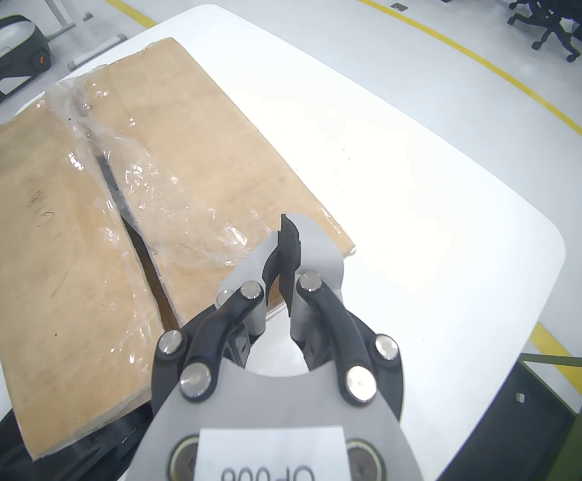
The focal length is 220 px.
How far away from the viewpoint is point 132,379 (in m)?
0.122

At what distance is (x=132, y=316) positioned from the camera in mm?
135

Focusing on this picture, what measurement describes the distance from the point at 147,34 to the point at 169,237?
2.274ft

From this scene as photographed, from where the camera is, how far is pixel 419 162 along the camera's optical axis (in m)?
0.363

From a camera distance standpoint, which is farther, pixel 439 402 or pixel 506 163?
pixel 506 163

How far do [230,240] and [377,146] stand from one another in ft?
1.128

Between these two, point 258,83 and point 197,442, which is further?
point 258,83

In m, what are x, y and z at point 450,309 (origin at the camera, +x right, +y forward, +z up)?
(0.233, 0.286, -0.102)

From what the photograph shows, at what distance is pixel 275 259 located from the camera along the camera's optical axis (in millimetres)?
108

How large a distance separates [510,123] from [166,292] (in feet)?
6.551

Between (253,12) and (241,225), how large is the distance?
7.456 feet

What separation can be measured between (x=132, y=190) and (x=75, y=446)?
763 millimetres

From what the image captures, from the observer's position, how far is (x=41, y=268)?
14.8 cm

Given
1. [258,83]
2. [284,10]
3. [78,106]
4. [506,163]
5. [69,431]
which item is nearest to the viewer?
[69,431]

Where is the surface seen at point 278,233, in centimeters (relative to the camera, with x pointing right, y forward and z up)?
(-0.2, 11.6, 0.1)

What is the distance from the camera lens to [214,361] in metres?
0.061

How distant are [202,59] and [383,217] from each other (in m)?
0.520

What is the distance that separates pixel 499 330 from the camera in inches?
10.78

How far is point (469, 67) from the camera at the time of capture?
4.529 feet

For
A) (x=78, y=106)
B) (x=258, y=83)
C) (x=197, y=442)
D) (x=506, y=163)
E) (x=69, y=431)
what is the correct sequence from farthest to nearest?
1. (x=506, y=163)
2. (x=258, y=83)
3. (x=78, y=106)
4. (x=69, y=431)
5. (x=197, y=442)

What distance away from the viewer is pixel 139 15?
162.1 cm

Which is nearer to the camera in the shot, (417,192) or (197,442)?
(197,442)

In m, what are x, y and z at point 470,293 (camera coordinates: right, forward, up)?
(0.268, 0.291, -0.081)
